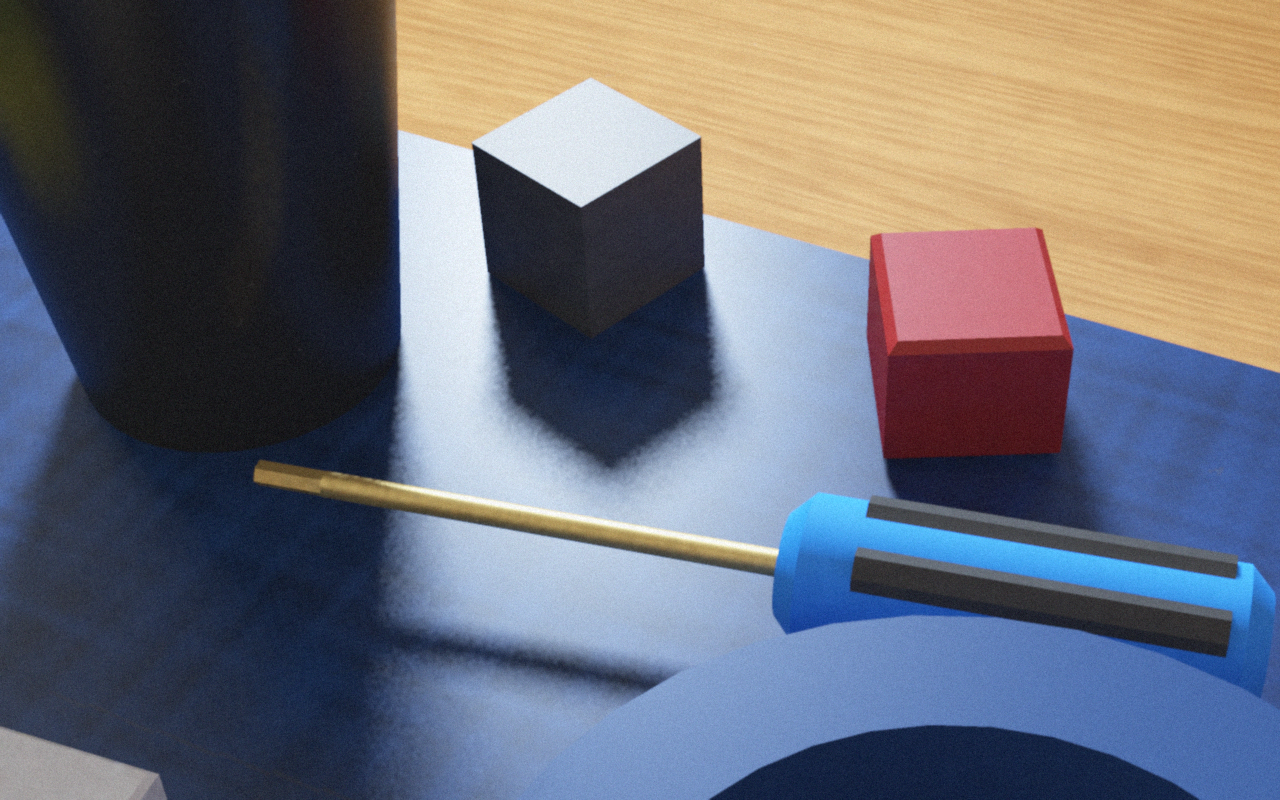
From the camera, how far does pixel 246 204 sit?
257 millimetres

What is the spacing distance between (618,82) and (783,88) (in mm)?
131

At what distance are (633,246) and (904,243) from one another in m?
0.043

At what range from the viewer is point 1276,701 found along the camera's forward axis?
24.5cm

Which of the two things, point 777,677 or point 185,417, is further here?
point 185,417

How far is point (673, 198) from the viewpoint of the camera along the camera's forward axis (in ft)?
0.995

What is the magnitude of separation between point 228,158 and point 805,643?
96 mm

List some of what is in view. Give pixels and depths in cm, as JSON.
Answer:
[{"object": "cube", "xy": [591, 205], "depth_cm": 29.0}, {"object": "block", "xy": [967, 343], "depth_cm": 26.7}]

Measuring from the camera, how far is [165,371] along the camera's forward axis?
276 millimetres

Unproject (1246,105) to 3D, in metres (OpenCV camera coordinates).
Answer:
(0.461, -0.224, 1.493)

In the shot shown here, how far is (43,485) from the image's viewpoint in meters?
0.285

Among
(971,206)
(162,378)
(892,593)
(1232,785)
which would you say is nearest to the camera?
(1232,785)

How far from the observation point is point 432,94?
1.557 m

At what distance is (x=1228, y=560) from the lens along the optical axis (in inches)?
9.25

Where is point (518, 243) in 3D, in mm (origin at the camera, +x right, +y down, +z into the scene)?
(-19, -24, 307)

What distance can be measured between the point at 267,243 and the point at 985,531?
0.102 m

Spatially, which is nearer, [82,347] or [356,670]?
[356,670]

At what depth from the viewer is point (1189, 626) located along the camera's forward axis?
230 millimetres
